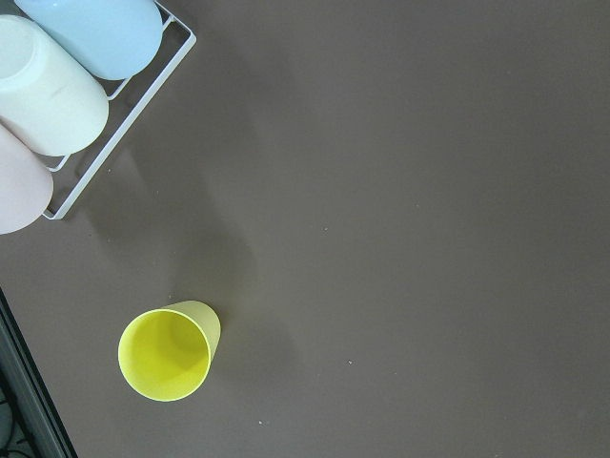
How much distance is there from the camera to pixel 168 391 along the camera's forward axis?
367 millimetres

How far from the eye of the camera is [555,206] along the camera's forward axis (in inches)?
16.45

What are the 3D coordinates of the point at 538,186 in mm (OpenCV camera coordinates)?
(220, -42, 417)

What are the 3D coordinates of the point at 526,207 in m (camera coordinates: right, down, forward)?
(0.209, -0.023, 0.419)

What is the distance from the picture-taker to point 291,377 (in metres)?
0.435

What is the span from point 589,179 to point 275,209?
297 mm

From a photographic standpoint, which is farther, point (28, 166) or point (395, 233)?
point (395, 233)

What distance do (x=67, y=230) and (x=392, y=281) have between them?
321 millimetres

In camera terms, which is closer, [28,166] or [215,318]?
[28,166]

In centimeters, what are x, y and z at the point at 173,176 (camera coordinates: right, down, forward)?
(-12.7, -5.4, 42.8)

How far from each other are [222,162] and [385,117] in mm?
161

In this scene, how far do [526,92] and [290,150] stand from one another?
22.7 cm

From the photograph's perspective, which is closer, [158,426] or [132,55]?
[132,55]

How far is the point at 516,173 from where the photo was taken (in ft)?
1.369

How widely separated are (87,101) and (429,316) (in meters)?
0.346

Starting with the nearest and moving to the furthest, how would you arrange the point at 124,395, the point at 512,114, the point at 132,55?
the point at 132,55
the point at 512,114
the point at 124,395

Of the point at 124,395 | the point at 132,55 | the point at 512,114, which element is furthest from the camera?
the point at 124,395

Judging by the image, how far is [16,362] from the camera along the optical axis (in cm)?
44.1

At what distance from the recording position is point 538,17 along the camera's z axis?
0.409 meters

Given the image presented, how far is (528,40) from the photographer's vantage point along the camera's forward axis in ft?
1.347

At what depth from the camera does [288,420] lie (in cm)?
43.7

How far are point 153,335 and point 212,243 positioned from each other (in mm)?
99

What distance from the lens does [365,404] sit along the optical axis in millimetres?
434
